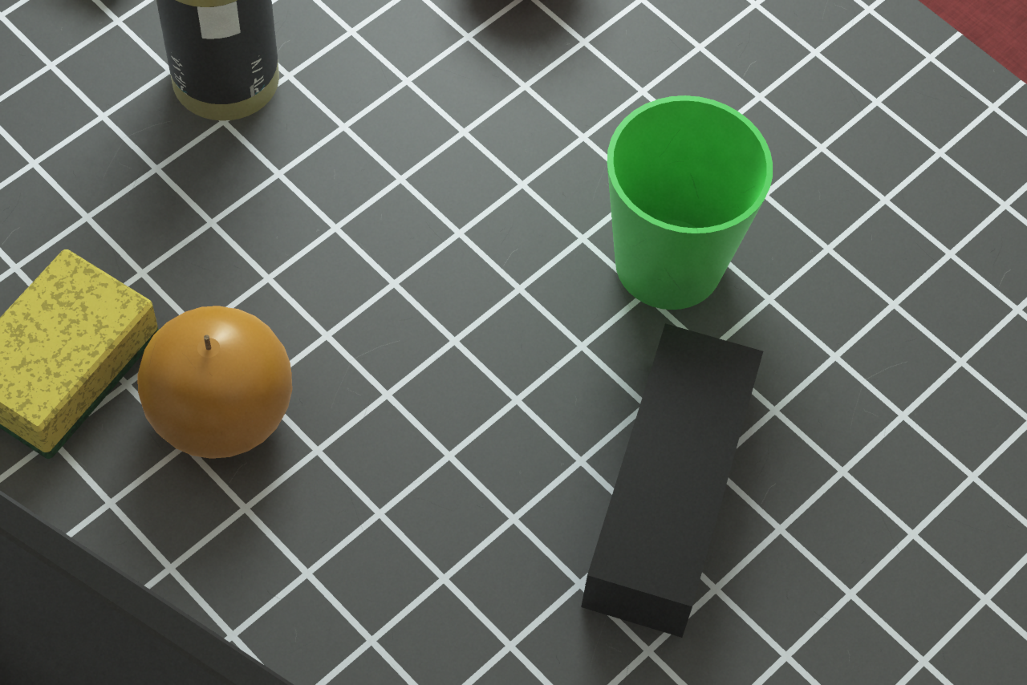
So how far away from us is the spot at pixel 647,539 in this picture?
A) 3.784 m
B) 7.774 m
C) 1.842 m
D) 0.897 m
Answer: D
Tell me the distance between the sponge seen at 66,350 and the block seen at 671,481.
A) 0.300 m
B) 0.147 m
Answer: A
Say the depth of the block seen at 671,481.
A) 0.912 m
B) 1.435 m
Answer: A
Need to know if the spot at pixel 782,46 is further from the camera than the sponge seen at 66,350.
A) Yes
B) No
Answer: A
